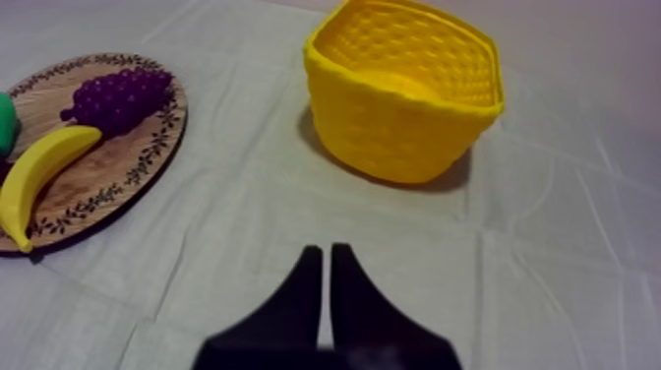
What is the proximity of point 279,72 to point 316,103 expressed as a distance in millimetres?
154

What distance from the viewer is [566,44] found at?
54.8 centimetres

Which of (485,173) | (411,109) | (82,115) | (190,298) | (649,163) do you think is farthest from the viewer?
(649,163)

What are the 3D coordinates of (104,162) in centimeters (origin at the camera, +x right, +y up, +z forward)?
(-22.9, 2.2, 31.8)

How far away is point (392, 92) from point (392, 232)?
0.398ft

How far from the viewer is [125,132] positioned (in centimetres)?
34.4

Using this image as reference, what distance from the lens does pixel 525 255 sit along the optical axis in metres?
0.334

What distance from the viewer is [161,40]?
0.477 meters

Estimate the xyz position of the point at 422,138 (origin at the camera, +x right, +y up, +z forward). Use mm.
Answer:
(66, 39, 306)

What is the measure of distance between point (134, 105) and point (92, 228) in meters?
0.132

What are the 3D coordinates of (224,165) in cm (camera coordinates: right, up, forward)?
(-10.9, 1.9, 34.5)

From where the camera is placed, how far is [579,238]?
0.360 meters

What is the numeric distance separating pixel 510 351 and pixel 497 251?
9.9cm

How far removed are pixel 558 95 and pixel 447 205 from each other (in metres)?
0.382

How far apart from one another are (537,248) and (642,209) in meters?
0.248

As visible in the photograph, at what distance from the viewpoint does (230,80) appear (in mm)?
433

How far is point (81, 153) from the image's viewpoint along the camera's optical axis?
312 millimetres

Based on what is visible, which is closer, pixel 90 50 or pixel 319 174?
pixel 319 174

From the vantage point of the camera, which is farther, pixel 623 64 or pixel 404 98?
pixel 623 64

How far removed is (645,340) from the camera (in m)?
0.283

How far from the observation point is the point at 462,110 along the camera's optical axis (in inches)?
10.97

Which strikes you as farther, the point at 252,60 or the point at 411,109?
the point at 252,60

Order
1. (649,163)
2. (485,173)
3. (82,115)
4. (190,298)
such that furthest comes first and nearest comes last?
(649,163), (485,173), (82,115), (190,298)
